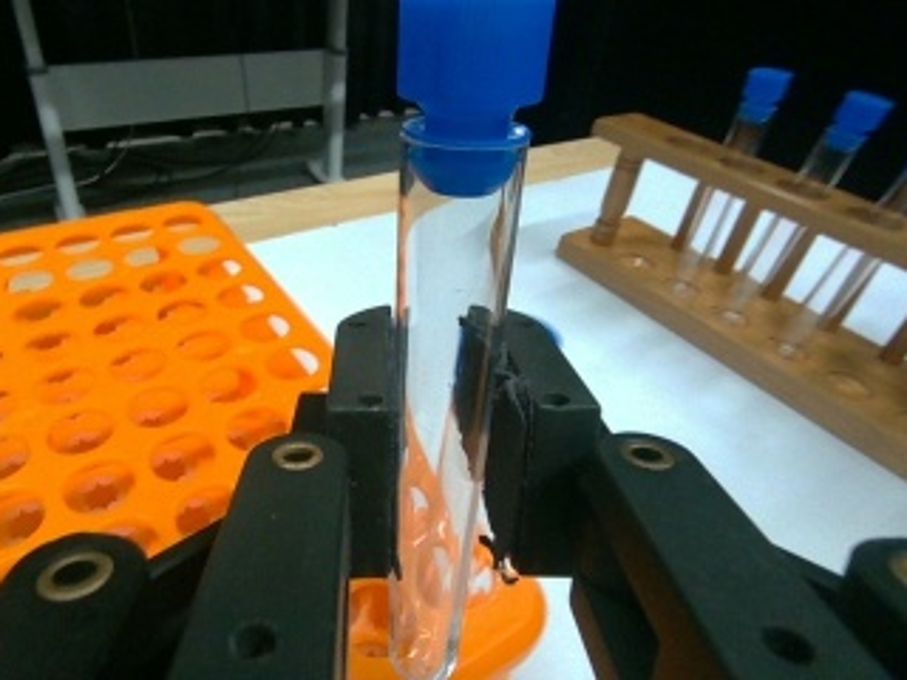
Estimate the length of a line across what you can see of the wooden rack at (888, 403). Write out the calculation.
True size ≈ 8.8 cm
Edge pixels: (750, 377), (861, 203)
Size in the image = √((861 - 750)² + (377 - 203)²) = 206 px
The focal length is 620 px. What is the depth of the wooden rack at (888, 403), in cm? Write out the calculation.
Distance = focal length × true size / size in the image = 620 × 8.8 / 206 = 26.5 cm
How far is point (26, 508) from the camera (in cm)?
15.6
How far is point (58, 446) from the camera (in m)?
0.17
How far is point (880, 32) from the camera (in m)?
0.87
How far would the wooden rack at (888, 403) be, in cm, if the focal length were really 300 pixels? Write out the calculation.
Distance = focal length × true size / size in the image = 300 × 8.8 / 206 = 12.8 cm
